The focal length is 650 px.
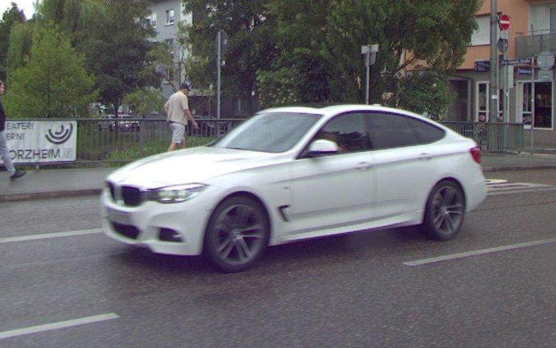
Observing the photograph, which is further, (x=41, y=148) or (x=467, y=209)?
(x=41, y=148)

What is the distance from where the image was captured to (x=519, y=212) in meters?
9.43

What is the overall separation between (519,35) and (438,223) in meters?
27.3

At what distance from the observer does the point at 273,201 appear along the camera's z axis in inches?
247

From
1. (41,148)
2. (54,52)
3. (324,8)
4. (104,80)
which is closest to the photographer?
(41,148)

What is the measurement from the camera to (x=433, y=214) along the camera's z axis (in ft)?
25.4

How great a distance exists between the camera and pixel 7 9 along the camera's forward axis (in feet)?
208

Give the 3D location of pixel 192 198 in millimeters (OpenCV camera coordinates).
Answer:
(-863, 229, 6427)

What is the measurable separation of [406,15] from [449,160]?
17763 millimetres

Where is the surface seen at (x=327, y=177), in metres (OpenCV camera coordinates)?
(0.47, 0.03, 6.67)

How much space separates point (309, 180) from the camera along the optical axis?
6461 mm

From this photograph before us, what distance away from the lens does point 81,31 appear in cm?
4548

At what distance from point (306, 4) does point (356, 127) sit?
19.8 m

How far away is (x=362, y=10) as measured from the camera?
23576 millimetres

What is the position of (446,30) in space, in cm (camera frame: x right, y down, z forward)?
(619, -515, 2470)

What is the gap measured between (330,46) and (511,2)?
45.5 ft

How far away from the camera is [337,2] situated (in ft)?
81.0

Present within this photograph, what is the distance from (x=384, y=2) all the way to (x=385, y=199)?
59.4ft

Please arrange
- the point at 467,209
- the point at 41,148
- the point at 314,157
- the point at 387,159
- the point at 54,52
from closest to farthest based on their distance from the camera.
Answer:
the point at 314,157 → the point at 387,159 → the point at 467,209 → the point at 41,148 → the point at 54,52

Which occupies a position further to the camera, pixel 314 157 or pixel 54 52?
pixel 54 52

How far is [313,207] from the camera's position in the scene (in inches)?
263

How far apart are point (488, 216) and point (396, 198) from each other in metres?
1.57

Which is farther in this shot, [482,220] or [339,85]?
[339,85]
